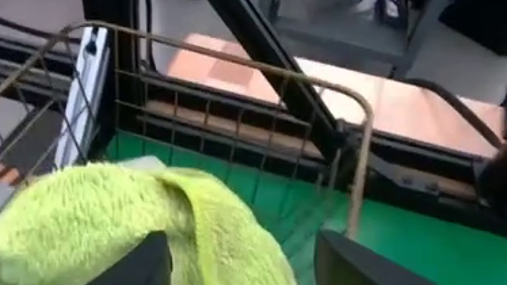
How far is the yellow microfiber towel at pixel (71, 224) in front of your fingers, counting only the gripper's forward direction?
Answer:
About 5.5 centimeters.
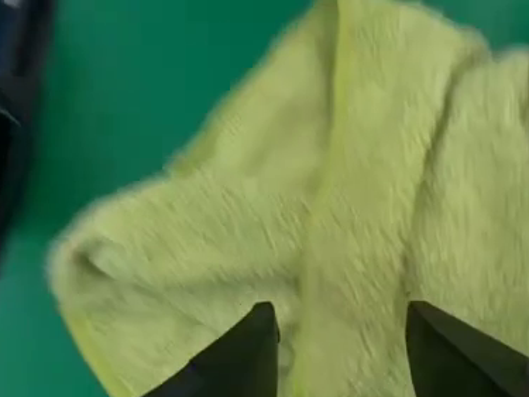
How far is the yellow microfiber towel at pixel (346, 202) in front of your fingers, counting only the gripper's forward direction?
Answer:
About 4.5 centimeters.
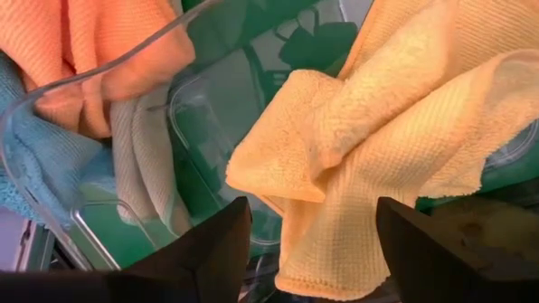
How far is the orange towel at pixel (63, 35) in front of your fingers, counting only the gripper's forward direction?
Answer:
About 6.2 centimeters.
